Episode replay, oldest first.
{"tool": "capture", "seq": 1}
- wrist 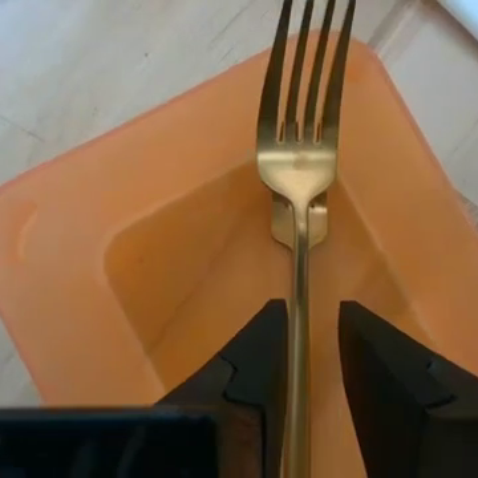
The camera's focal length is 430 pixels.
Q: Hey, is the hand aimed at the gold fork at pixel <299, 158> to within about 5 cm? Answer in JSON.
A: {"estimate": true}
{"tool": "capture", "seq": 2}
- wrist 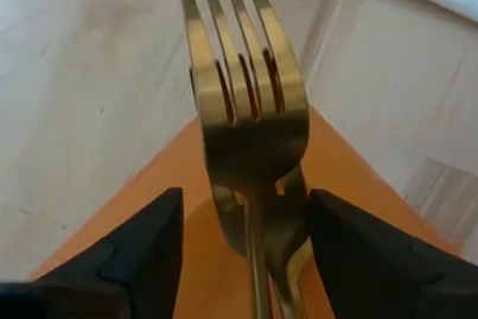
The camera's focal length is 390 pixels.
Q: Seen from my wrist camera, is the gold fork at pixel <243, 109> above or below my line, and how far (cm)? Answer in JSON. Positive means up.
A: {"up_cm": 3.1}
